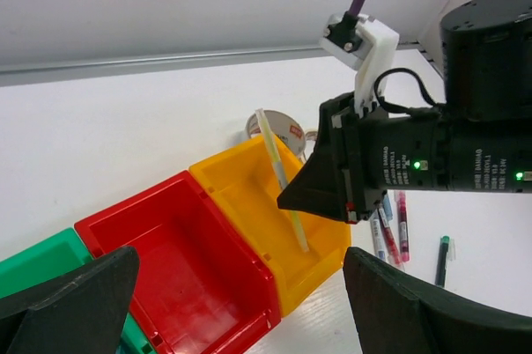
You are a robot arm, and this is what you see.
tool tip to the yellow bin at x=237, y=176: 31 cm
